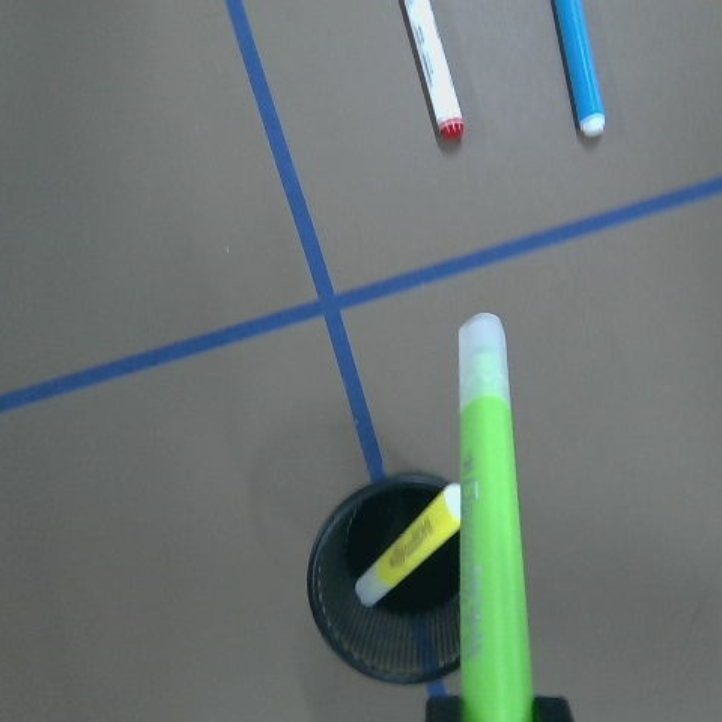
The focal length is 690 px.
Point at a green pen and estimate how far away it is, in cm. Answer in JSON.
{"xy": [494, 627], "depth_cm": 15.4}
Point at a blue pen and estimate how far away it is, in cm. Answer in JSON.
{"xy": [584, 86], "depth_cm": 42.5}
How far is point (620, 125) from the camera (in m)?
0.43
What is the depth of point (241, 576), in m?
0.41
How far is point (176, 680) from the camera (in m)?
0.40
